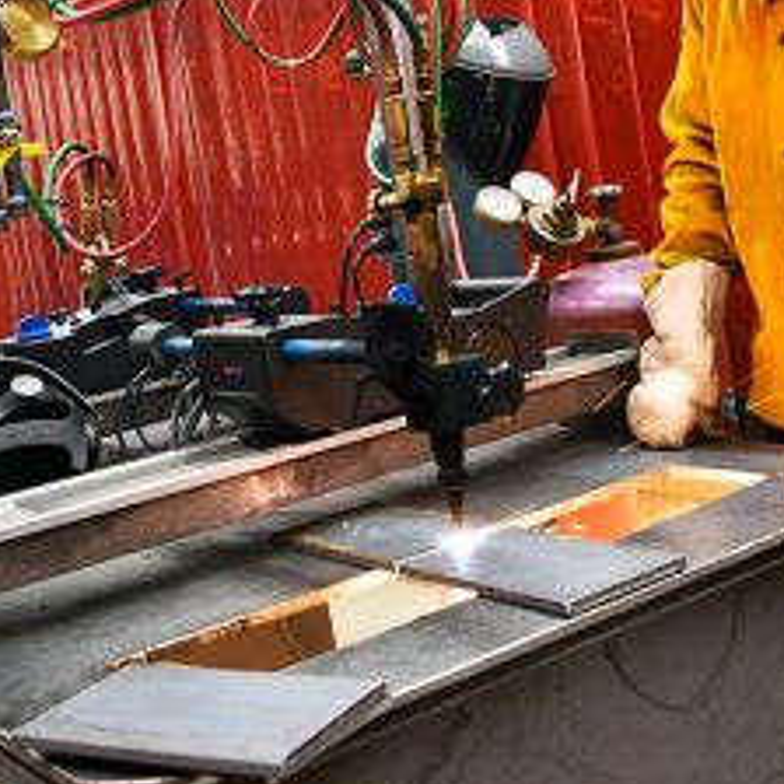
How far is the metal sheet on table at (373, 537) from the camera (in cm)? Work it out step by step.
Edges: (299, 548), (447, 517)
Actual span ~ 16.1 cm
Span in pixels = sqrt((447 - 299)**2 + (548 - 517)**2) = 151 px
Focal length ~ 1390 px
Depth = focal length * actual span / span in pixels = 1390 * 16.1 / 151 = 148.2 cm
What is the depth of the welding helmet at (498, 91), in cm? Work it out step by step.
Edges: (521, 21), (469, 176)
Actual span ~ 31.1 cm
Span in pixels = sqrt((521 - 469)**2 + (176 - 21)**2) = 163 px
Depth = focal length * actual span / span in pixels = 1390 * 31.1 / 163 = 265.2 cm
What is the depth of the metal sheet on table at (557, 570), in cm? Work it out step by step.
Edges: (394, 566), (684, 559)
Actual span ~ 26.2 cm
Span in pixels = sqrt((684 - 394)**2 + (566 - 559)**2) = 290 px
Depth = focal length * actual span / span in pixels = 1390 * 26.2 / 290 = 125.6 cm
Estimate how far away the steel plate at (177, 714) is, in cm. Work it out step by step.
Edges: (14, 735), (385, 686)
Actual span ~ 26.9 cm
Span in pixels = sqrt((385 - 14)**2 + (735 - 686)**2) = 374 px
Depth = focal length * actual span / span in pixels = 1390 * 26.9 / 374 = 100.0 cm
